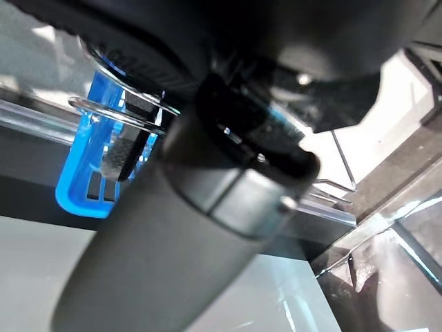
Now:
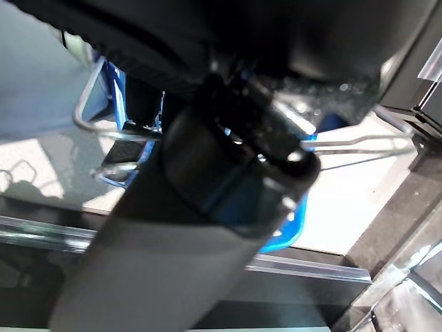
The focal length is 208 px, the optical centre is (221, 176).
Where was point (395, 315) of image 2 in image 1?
[371, 258]
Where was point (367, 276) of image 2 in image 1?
[353, 220]
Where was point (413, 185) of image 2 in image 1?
[420, 139]
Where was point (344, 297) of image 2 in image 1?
[327, 236]
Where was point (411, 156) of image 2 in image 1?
[426, 109]
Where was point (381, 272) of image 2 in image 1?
[367, 219]
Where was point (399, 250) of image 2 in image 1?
[389, 200]
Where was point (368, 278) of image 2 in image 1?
[353, 222]
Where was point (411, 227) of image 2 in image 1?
[407, 179]
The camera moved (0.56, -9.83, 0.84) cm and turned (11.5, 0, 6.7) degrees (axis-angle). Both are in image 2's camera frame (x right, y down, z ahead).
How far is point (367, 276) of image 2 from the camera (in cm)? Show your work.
Same point in image 1: (353, 220)
Lens distortion: small
With the camera's turn undone = (353, 220) rotated by (-11.5, 0, -6.7) degrees = (368, 249)
Shift in y = 249 − 276 = -27 px
Pixels from centre = 249 − 176 = 73 px
Depth = (focal length × move down − pixels from centre × move ahead) / shift = (208 × (-9.83) − 73 × 0.84) / (-27) = (-2044.64 − 61.32) / (-27) = -2105.96 / (-27) = 78.0 cm
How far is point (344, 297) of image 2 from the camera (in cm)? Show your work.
Same point in image 1: (327, 236)
Lens distortion: small
With the camera's turn undone = (327, 236) rotated by (-11.5, 0, -6.7) degrees = (344, 270)
Shift in y = 270 − 297 = -27 px
Pixels from centre = 270 − 176 = 94 px
Depth = (focal length × move down − pixels from centre × move ahead) / shift = (208 × (-9.83) − 94 × 0.84) / (-27) = (-2044.64 − 78.96) / (-27) = -2123.6 / (-27) = 78.7 cm
